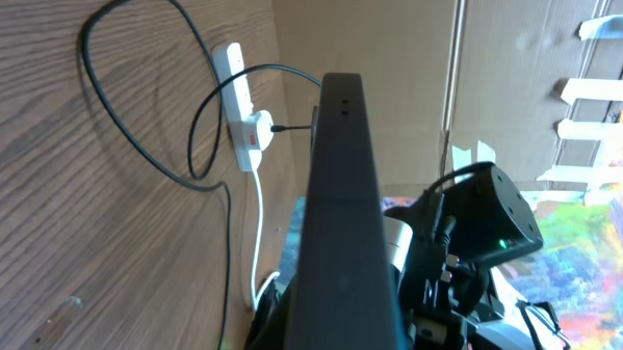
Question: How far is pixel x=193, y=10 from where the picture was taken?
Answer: 41.9 cm

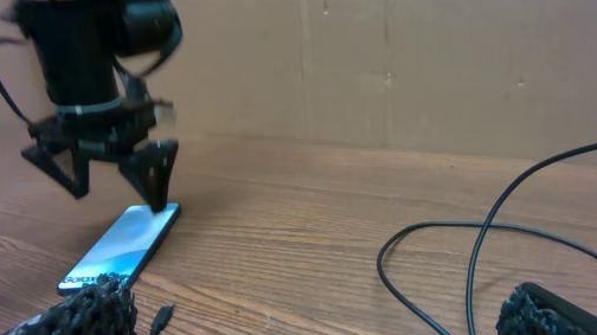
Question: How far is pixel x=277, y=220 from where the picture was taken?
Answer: 47.4 cm

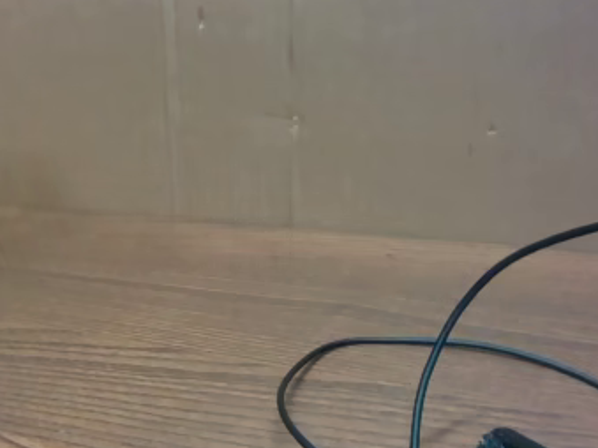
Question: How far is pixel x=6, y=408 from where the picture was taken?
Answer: 36.6 cm

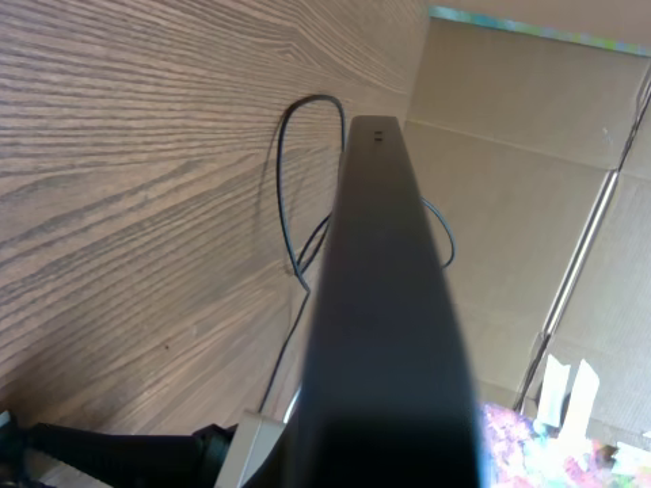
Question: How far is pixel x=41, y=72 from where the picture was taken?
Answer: 17.2 cm

